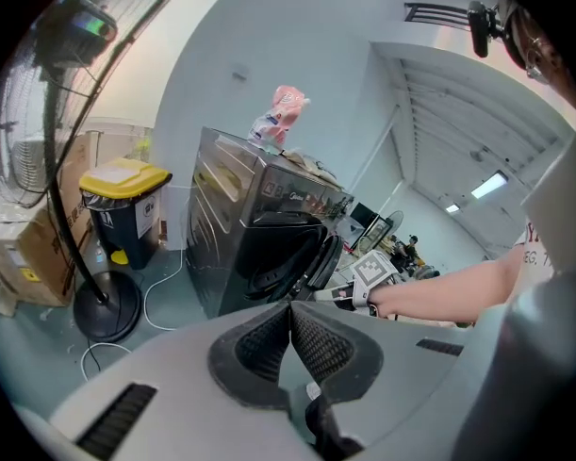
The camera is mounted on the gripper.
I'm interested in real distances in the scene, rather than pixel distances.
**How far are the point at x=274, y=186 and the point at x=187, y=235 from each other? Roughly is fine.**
27in

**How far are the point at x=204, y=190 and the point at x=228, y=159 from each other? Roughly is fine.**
8in

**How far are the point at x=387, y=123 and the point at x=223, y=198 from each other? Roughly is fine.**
101in

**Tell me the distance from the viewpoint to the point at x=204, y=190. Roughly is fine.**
17in

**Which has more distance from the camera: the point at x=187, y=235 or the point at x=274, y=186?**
the point at x=187, y=235

